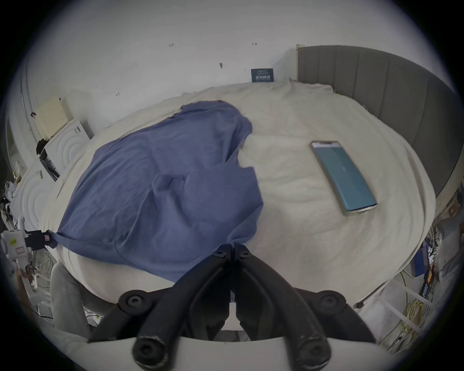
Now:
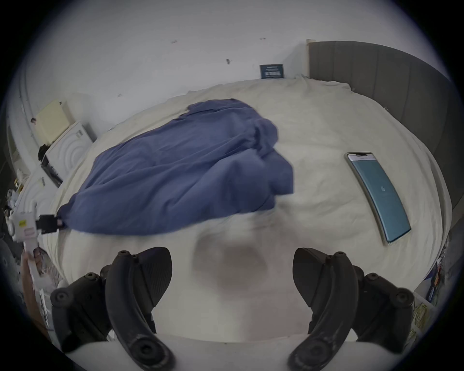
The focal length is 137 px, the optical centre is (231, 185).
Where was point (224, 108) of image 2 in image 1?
[212, 108]
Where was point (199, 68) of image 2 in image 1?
[194, 70]
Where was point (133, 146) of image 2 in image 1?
[132, 139]
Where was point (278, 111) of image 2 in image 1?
[257, 110]
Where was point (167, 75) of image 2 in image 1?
[164, 77]
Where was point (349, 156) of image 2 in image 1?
[313, 143]
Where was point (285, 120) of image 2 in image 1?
[262, 117]
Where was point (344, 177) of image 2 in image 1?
[305, 159]
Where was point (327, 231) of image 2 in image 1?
[283, 197]
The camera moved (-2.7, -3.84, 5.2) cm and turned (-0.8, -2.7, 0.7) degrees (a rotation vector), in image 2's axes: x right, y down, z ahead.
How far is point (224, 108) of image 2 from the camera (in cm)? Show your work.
Match in image 1: (212, 108)
Lens distortion: too large to triangulate
Depth ≈ 32.7 cm
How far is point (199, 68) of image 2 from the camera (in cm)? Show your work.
Match in image 1: (194, 70)
Lens distortion: too large to triangulate
Depth ≈ 73.4 cm
